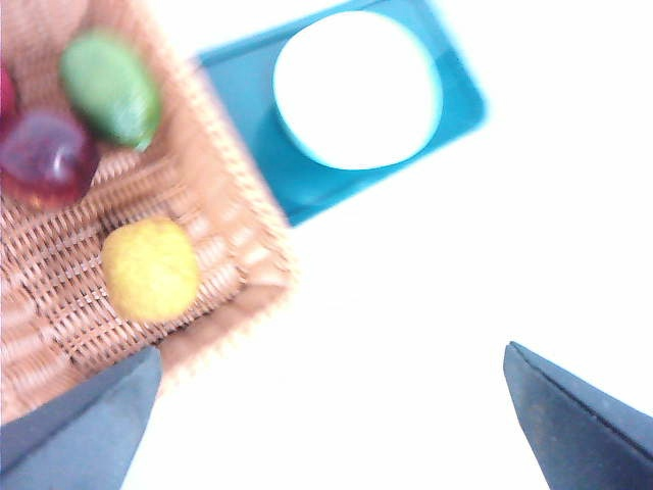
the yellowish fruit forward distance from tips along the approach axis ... 16.6 cm.
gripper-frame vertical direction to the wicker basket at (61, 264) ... Down.
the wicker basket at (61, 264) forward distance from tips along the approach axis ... 19.9 cm.
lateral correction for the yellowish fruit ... Left 11.8 cm.
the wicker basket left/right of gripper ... Left.
